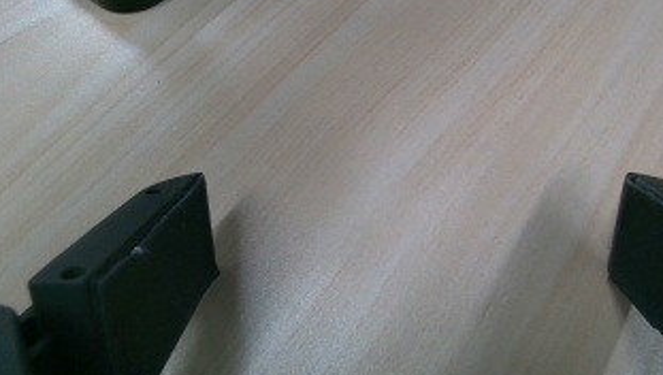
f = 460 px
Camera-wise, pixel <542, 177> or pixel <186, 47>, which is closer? Pixel <542, 177> is closer to the camera.
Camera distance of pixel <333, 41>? Pixel <333, 41> sits about 12.9 centimeters away.
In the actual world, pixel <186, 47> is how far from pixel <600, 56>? About 11.6 centimeters, straight-line.
